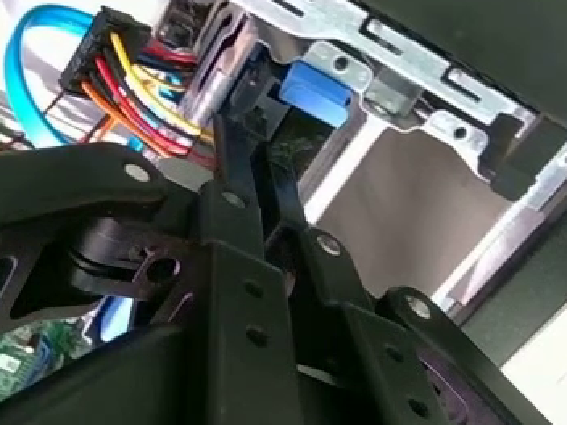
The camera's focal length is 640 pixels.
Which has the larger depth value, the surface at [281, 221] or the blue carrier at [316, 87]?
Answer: The blue carrier at [316, 87].
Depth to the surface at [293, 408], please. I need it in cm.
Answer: Approximately 7.5 cm.
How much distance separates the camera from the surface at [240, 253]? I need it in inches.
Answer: Approximately 4.0 in.
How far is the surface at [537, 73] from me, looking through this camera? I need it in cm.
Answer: Approximately 14.4 cm.
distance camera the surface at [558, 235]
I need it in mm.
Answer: Approximately 165 mm.
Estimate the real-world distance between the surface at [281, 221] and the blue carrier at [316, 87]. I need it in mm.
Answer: Approximately 39 mm.
